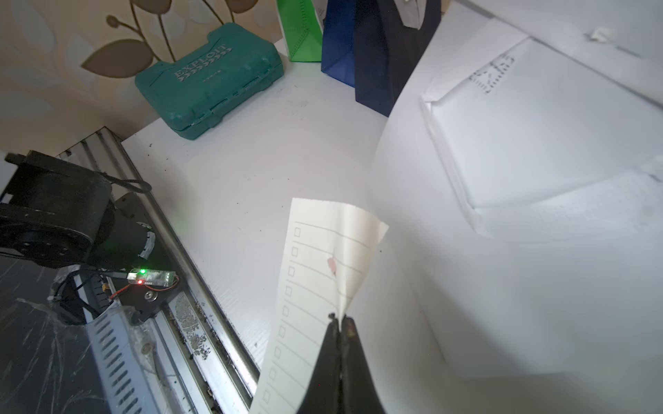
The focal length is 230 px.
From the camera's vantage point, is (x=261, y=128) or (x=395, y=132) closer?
(x=395, y=132)

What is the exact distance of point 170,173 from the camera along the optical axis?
0.408 metres

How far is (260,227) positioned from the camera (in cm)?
33.6

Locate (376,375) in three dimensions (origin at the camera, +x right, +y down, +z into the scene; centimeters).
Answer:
(4.1, 16.7, 24.0)

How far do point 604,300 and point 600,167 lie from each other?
0.067 meters

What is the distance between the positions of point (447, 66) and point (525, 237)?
5.18 inches

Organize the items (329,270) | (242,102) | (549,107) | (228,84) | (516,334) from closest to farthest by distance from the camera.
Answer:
(329,270)
(549,107)
(516,334)
(228,84)
(242,102)

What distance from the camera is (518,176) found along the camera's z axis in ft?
0.489

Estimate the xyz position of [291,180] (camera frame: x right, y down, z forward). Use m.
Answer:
(-0.072, -0.033, 0.369)

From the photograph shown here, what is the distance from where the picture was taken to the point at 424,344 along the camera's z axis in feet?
0.814

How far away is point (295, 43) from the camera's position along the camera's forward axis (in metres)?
0.492

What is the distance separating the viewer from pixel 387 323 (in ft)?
0.857

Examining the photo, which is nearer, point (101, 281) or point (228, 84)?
point (101, 281)

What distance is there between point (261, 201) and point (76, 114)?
435mm

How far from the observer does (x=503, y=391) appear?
0.223m

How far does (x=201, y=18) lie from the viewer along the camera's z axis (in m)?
0.497

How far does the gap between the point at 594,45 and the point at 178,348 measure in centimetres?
42.5
